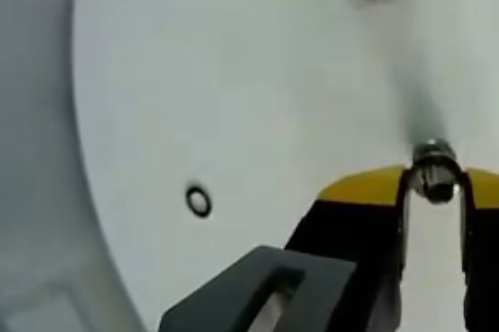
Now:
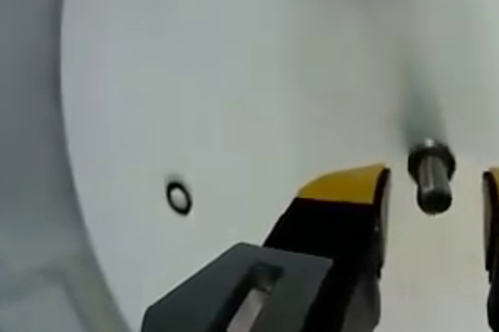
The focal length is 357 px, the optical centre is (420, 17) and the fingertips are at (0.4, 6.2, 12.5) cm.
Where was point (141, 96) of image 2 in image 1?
[157, 106]
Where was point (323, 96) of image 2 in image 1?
[332, 103]
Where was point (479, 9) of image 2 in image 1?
[474, 18]
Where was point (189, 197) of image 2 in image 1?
[208, 201]
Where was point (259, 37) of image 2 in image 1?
[270, 50]
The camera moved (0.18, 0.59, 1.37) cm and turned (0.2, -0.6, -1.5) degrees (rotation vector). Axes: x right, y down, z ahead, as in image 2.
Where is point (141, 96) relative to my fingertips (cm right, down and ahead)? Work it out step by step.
In image 1: (157, 106)
Lens distortion: too large to triangulate
Depth ≈ 14.9 cm
Right of the camera ≈ -15.4 cm
Down from the camera ≈ 4.4 cm
From the fingertips = (right, down, depth) − fingertips = (-15.4, 4.4, 14.9) − (0.4, 6.2, 12.5) = (-15.8, -1.8, 2.4) cm
Is that point where the fingertips would close? no
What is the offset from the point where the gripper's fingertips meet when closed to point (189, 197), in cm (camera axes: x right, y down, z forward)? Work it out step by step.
In image 1: (208, 201)
Lens distortion: too large to triangulate
Depth ≈ 13.7 cm
Right of the camera ≈ -11.9 cm
Down from the camera ≈ 9.3 cm
From the fingertips = (right, down, depth) − fingertips = (-11.9, 9.3, 13.7) − (0.4, 6.2, 12.5) = (-12.3, 3.1, 1.2) cm
Is that point where the fingertips would close? no
